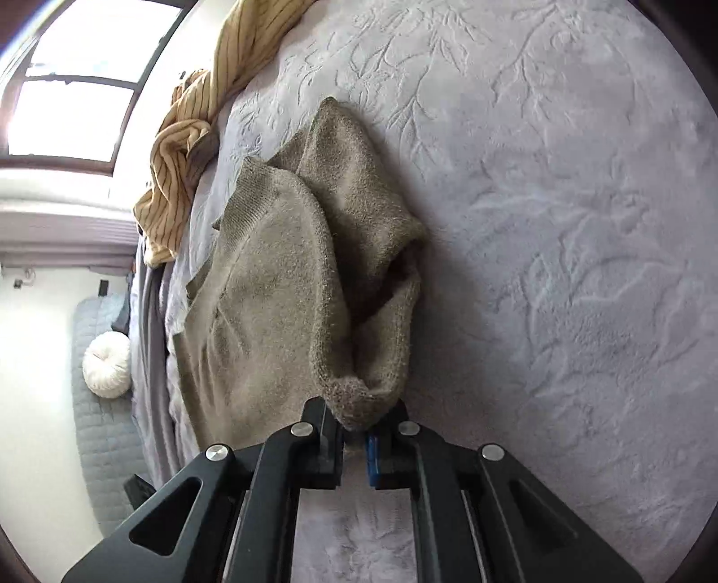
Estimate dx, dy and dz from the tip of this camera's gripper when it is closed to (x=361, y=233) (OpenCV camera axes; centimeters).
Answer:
(0.3, -7.7, 1.6)

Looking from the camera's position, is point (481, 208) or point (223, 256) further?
point (223, 256)

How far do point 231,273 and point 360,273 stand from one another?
0.171 metres

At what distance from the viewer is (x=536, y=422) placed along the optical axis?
9.3cm

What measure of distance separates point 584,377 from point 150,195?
677 millimetres

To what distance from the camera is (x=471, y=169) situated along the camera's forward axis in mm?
116

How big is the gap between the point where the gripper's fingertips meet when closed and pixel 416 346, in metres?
0.036

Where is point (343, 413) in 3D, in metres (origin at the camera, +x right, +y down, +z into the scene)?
(-0.003, 0.034, 0.084)

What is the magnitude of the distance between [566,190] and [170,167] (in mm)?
582

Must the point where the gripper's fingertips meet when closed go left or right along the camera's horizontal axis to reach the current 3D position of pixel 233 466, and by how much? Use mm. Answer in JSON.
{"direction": "left", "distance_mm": 37}

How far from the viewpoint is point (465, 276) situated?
0.123m

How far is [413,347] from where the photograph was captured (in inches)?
5.50

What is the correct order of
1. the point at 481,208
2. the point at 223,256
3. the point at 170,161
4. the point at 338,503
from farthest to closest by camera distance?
the point at 170,161 > the point at 223,256 > the point at 338,503 > the point at 481,208

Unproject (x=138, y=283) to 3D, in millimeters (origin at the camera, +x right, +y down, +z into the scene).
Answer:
(-637, -72, 630)

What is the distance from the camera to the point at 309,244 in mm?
184

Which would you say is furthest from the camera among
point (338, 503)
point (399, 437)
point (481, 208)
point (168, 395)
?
point (168, 395)

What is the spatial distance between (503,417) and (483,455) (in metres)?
0.051

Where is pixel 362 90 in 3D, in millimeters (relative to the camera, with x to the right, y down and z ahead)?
(6, -164, 161)

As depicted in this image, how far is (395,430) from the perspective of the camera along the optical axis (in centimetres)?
8.2

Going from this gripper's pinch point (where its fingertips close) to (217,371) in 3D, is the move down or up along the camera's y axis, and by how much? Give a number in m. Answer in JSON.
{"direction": "down", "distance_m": 0.037}

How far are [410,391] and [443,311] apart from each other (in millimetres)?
45

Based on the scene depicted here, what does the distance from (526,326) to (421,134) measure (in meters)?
0.118

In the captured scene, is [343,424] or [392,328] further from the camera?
[392,328]

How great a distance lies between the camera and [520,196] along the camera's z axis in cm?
10.0

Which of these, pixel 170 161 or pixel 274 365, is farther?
pixel 170 161

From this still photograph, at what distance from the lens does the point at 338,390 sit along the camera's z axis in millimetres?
89

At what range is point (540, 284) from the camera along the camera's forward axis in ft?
0.314
